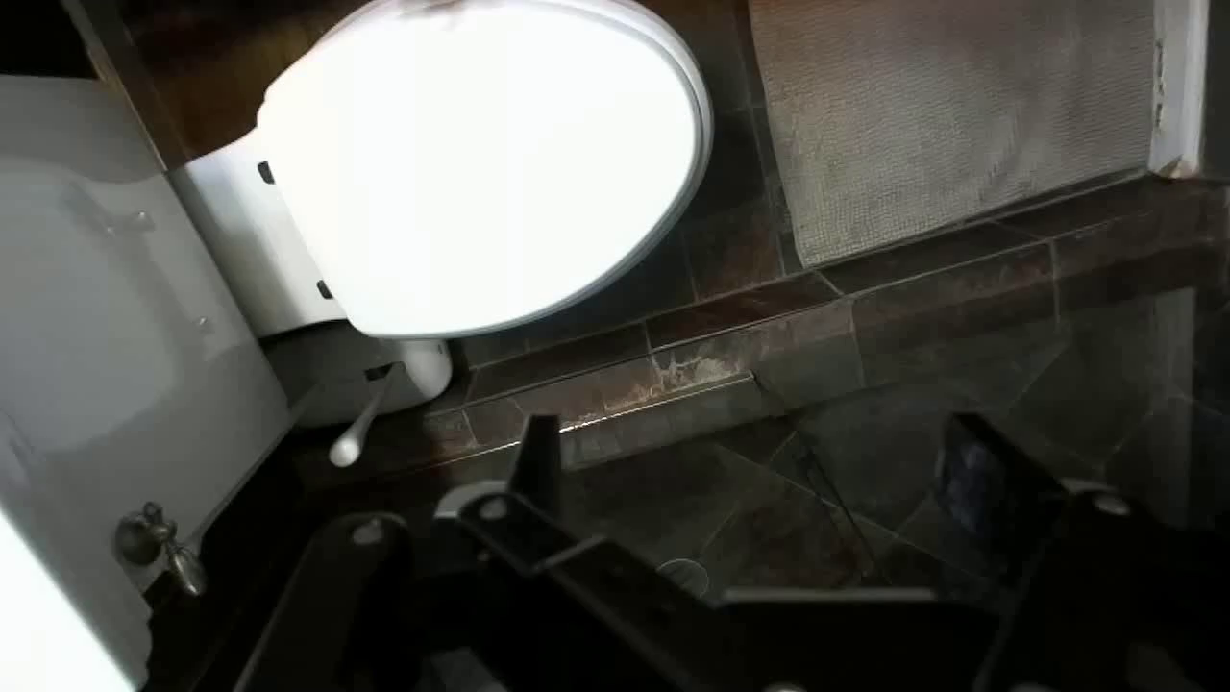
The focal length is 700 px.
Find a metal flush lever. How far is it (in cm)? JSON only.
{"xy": [142, 531], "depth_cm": 55.1}
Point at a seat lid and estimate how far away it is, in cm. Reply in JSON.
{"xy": [480, 126], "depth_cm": 69.9}
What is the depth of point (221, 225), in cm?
79.5
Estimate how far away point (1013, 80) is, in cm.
111.7
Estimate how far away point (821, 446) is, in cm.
120.6
